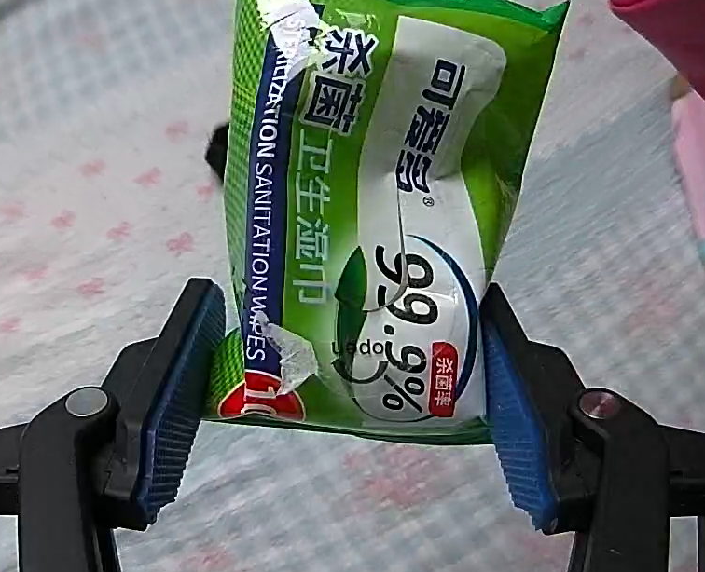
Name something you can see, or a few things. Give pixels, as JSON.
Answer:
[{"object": "black cloth", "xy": [217, 148]}]

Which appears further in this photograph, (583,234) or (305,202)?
(583,234)

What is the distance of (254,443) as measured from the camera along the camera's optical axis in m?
0.293

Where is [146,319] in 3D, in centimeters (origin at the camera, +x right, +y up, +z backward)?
(-11.1, -2.1, -30.0)

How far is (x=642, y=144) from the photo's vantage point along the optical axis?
0.333 meters

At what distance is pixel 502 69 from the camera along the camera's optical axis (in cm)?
9.0

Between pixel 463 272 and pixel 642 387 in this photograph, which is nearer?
pixel 463 272

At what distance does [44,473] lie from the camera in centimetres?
6.7

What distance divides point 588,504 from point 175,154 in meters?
0.308

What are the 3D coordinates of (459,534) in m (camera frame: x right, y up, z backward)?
(0.055, -0.133, -0.280)

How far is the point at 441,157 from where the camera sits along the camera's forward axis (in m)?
0.097

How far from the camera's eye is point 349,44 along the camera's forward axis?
86 millimetres

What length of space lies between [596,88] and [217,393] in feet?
1.096

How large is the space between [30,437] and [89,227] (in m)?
0.266

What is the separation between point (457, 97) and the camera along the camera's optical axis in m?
0.091

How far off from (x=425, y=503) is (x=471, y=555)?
4.0 cm

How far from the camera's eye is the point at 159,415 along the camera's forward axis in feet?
0.271

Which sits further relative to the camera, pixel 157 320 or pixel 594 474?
pixel 157 320
